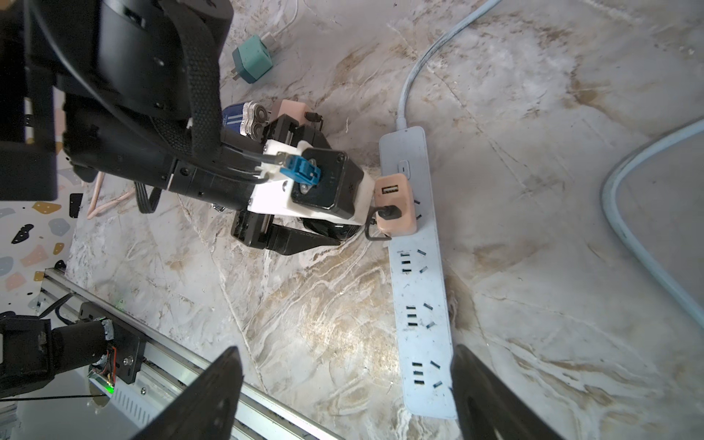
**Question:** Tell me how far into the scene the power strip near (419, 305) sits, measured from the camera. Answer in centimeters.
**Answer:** ~20.7cm

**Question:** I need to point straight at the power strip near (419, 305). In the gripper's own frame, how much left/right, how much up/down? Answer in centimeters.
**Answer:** 6.0cm right, 6.6cm down

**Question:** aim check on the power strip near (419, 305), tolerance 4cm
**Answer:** no

